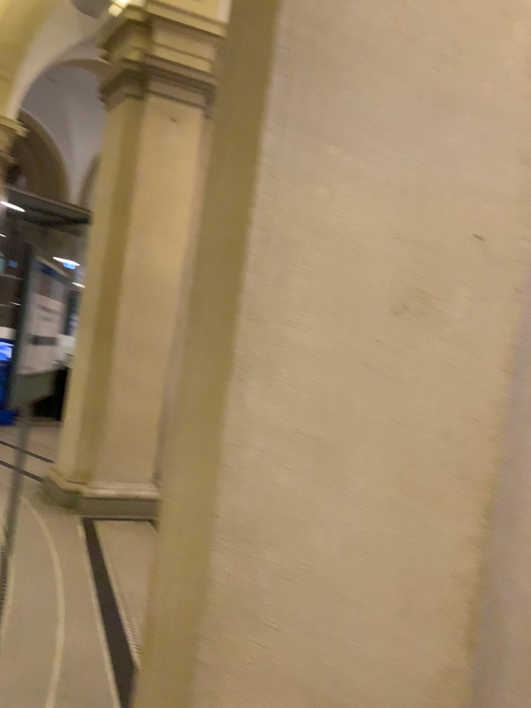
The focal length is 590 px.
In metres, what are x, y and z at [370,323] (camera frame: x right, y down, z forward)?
(0.21, -0.06, 1.17)

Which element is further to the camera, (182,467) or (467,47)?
(182,467)

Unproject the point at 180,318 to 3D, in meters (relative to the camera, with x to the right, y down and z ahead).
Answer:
(-0.22, -0.08, 1.46)

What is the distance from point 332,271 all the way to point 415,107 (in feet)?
1.18

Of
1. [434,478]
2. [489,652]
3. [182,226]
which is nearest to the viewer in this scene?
[434,478]

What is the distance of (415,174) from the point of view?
1161 millimetres

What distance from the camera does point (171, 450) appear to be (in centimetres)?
145

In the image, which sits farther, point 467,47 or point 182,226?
point 182,226

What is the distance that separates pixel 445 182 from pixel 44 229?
0.94m

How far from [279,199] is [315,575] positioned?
0.76m

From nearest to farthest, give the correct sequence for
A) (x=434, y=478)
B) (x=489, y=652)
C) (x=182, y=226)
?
(x=434, y=478)
(x=489, y=652)
(x=182, y=226)

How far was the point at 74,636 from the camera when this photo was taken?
10.3ft

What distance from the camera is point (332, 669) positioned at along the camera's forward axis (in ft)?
3.78

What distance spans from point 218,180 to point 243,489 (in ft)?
2.42

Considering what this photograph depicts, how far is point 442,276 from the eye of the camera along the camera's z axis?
1.15m

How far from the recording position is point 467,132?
3.77 ft

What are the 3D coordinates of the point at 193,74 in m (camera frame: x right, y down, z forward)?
(-0.18, -0.68, 1.46)

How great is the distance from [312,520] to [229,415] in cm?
27

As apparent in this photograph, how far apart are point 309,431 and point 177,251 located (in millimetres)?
923

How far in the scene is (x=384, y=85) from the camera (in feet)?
3.86

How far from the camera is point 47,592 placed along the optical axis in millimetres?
3605

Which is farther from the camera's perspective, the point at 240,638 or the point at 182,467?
the point at 182,467

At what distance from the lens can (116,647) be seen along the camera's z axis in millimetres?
3062
